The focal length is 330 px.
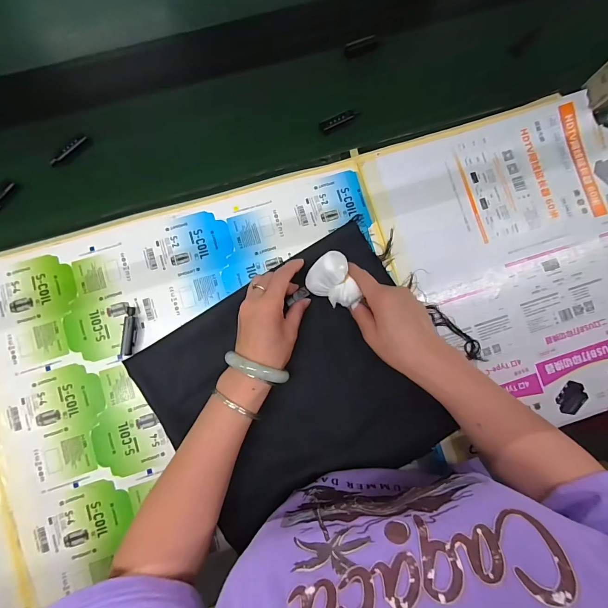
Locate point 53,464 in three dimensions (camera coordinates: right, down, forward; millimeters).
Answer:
(-283, 180, 373)

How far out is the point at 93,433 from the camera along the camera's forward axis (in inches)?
14.93

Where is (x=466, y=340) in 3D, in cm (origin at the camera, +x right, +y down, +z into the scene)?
(20.1, 4.5, 40.9)

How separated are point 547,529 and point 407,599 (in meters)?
0.104

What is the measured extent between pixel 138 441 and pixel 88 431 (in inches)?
2.28

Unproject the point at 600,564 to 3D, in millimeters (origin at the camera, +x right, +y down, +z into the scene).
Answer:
(182, 160, 203)

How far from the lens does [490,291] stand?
41.7cm

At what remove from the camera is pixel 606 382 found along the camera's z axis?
414 mm

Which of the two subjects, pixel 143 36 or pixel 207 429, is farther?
pixel 143 36

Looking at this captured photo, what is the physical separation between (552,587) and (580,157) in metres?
0.485

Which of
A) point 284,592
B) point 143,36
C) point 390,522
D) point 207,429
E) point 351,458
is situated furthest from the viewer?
point 143,36

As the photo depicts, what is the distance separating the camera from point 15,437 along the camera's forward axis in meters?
0.373

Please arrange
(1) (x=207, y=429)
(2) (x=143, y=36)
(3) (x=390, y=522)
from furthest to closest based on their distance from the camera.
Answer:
1. (2) (x=143, y=36)
2. (1) (x=207, y=429)
3. (3) (x=390, y=522)

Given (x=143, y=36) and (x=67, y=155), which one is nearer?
(x=67, y=155)

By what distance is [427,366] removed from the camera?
0.320 m

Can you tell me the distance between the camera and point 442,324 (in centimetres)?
41.0

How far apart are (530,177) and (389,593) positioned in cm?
48.1

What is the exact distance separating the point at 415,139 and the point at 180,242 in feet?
1.082

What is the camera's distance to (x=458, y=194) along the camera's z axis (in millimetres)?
428

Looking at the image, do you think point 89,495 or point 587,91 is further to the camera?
point 587,91

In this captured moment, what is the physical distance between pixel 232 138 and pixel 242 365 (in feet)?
1.323

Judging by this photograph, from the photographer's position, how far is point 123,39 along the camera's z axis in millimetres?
468

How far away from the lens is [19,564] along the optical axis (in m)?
0.358
